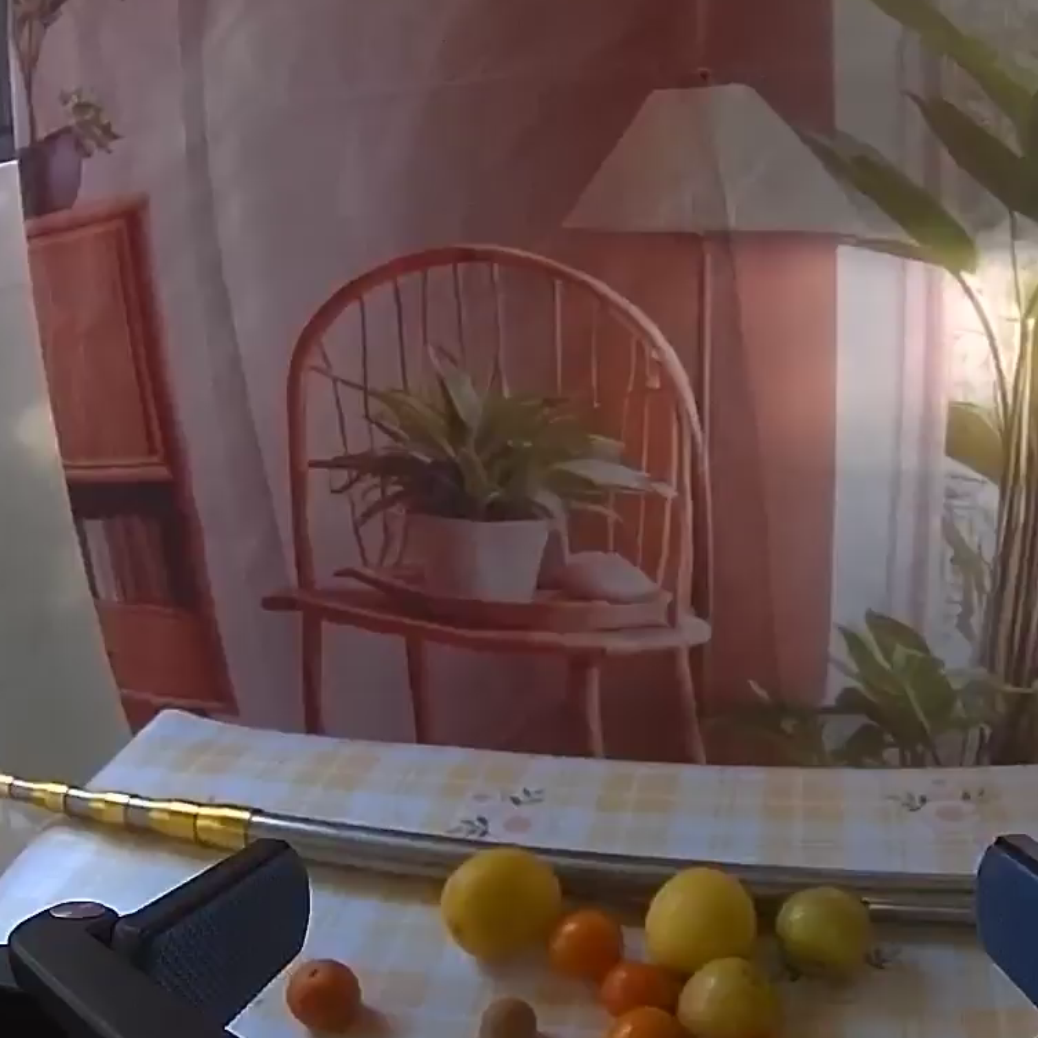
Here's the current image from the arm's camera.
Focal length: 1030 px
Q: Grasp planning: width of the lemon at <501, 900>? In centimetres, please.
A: Close to 6.2 centimetres.
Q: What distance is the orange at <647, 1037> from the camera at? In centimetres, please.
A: Roughly 42.7 centimetres from the viewpoint.
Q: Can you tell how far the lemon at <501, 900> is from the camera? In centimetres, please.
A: Maybe 49.7 centimetres.
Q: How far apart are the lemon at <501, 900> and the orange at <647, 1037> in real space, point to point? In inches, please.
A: My estimate is 4.3 inches.
